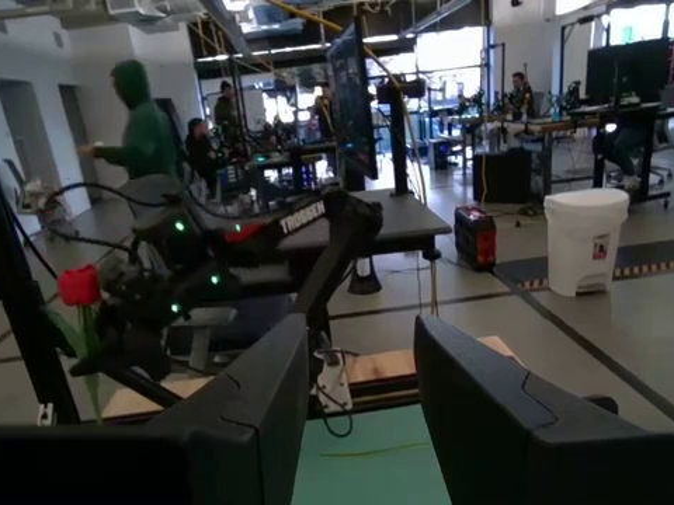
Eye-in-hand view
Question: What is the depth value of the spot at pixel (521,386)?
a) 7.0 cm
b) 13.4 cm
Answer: a

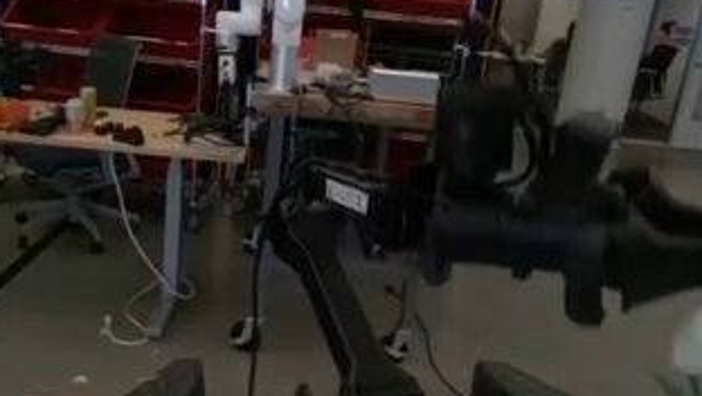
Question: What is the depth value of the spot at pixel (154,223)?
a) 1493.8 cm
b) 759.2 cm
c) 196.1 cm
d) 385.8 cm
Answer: d

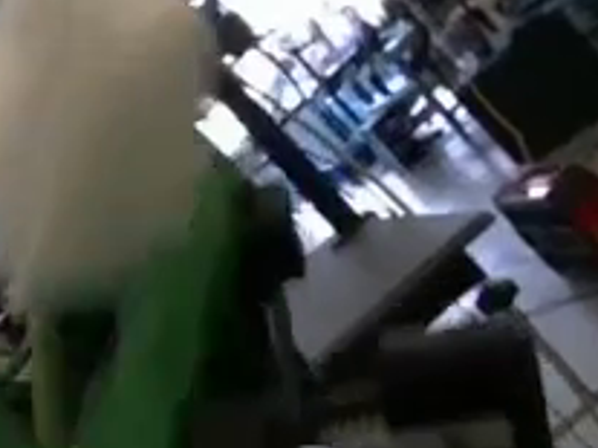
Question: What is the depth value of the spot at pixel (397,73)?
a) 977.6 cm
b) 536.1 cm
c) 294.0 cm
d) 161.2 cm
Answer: b

